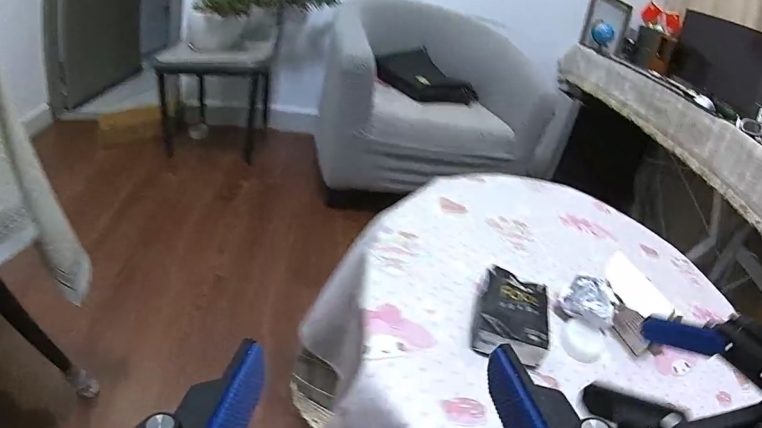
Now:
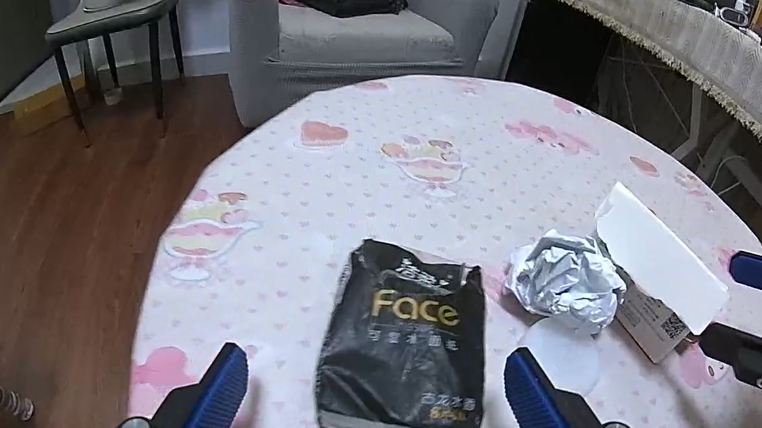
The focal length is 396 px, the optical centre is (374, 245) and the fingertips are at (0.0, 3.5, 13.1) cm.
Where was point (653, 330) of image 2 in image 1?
[635, 335]
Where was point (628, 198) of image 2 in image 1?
[622, 263]
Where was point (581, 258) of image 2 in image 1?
[596, 284]
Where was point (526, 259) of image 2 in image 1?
[567, 287]
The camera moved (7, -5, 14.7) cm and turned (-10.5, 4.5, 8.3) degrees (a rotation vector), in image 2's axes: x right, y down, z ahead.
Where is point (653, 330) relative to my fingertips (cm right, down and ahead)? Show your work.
Match in image 1: (635, 335)
Lens distortion: noticeable, but triangulation still works here
Without the rotation = (635, 335) rotated by (10.5, -4.5, -8.3) degrees = (593, 225)
Shift in y = 225 - 330 = -105 px
Pixels from centre = 225 - 245 = -20 px
Depth = (focal length × move down - pixels from centre × move ahead) / shift = (396 × (-5) - (-20) × 14.7) / (-105) = (-1980 - (-294)) / (-105) = -1686 / (-105) = 16.1 cm
Right of the camera ≈ 14.2 cm
Down from the camera ≈ 4.3 cm
From the fingertips = (right, down, depth) - fingertips = (14.2, 4.3, 16.1) - (0.0, 3.5, 13.1) = (14.2, 0.8, 3.0) cm
Between the fingers? no
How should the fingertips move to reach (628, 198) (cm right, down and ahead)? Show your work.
Match in image 1: (622, 263)
Lens distortion: too large to triangulate
Depth by eye ≈ 15.2 cm
Right of the camera ≈ 11.6 cm
Down from the camera ≈ -2.1 cm
From the fingertips = (right, down, depth) - fingertips = (11.6, -2.1, 15.2) - (0.0, 3.5, 13.1) = (11.6, -5.6, 2.1) cm
Between the fingers? no
